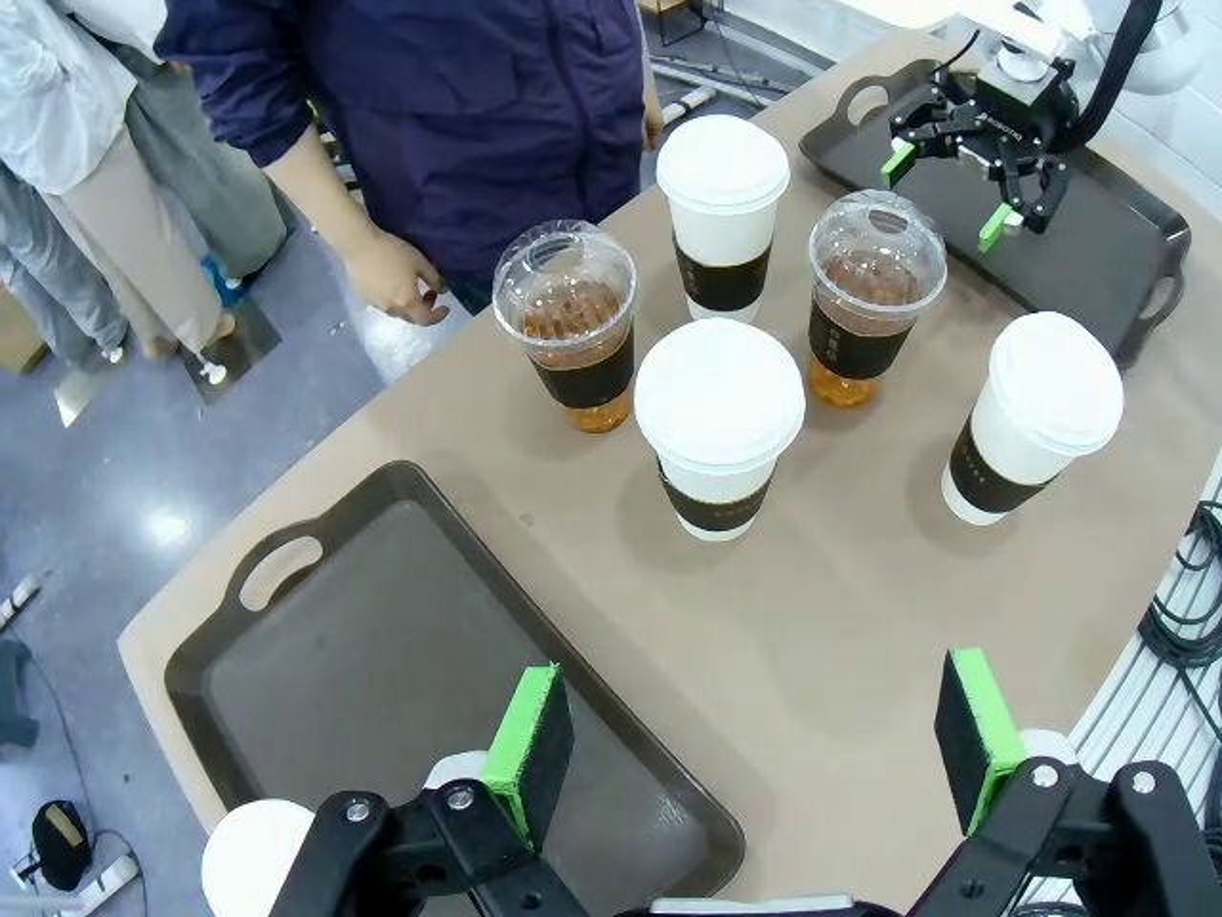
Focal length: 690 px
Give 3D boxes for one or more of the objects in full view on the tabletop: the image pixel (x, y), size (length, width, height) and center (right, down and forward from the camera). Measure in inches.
1. white paper cup: [1051, 396], [3.3, 3.1, 6.6], [10.4, -0.4, 15.9] in
2. white paper cup: [718, 402], [3.4, 3.1, 6.7], [2.6, 0.0, 16.8] in
3. clear plastic cup: [877, 260], [3.3, 2.8, 6.8], [6.9, -3.8, 18.0] in

